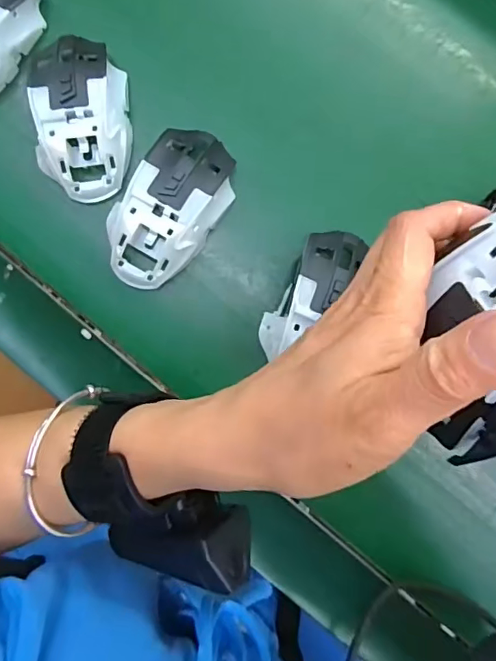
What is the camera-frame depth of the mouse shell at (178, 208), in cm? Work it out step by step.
Opposite edges: (216, 137), (119, 280)
Real size across the view ≈ 12.0 cm
Size in the image = √((216 - 119)² + (280 - 137)²) = 173 px
Focal length ≈ 500 px
Distance from the camera = focal length × real size / size in the image = 500 × 12.0 / 173 = 34.7 cm
